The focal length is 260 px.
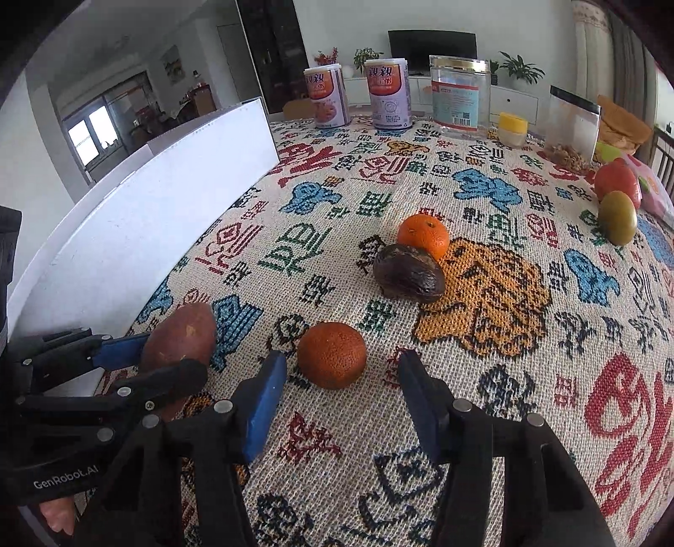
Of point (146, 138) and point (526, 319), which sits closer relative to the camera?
point (526, 319)

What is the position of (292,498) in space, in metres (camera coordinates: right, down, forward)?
(-0.022, 0.095, 0.088)

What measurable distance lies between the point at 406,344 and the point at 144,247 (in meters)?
0.222

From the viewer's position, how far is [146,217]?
172mm

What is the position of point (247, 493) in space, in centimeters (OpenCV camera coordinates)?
(-4.4, 9.8, 9.0)

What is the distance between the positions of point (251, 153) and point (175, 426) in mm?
294

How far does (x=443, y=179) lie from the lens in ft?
0.747

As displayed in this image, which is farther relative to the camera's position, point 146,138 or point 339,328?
point 146,138

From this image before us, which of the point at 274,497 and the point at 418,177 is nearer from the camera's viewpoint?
the point at 274,497

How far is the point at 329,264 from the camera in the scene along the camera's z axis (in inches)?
6.91

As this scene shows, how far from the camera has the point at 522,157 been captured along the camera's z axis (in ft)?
0.823

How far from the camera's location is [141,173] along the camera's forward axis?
0.152 meters

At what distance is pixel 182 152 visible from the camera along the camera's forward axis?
183 millimetres

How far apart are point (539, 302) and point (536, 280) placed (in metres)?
0.021

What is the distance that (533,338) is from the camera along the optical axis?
114mm

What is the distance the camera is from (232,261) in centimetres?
19.9

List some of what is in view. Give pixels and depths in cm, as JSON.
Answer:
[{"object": "brighter orange tangerine", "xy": [423, 234], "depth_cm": 14.8}]

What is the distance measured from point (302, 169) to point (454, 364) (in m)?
0.270
